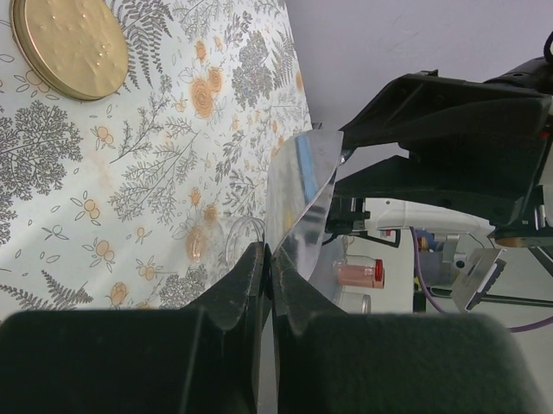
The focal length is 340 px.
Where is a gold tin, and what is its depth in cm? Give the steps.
Pixel: (72, 42)
Opposite edges: (21, 50), (127, 50)
Size in the image = 127 - 21 = 106 px
Real size ≈ 8.1 cm
Depth = focal length × real size / size in the image = 340 × 8.1 / 106 = 26.0 cm
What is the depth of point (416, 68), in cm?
68.6
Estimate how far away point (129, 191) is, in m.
0.301
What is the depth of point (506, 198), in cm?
21.7
